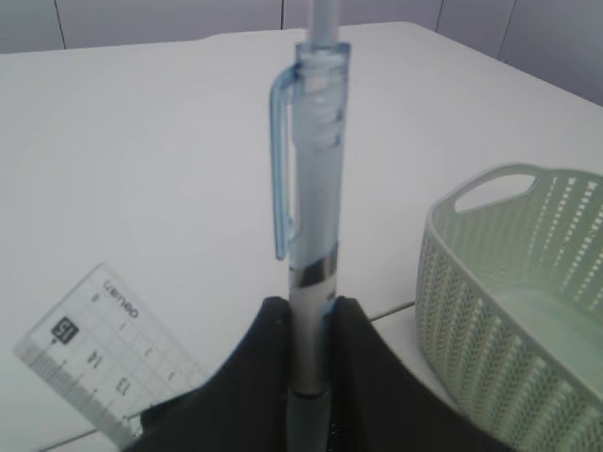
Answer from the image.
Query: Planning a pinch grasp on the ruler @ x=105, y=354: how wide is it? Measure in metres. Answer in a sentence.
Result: The true width of the ruler @ x=105, y=354 is 0.037 metres.
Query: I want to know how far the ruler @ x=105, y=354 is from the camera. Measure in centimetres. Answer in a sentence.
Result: The ruler @ x=105, y=354 appears at a camera distance of 11.7 centimetres.
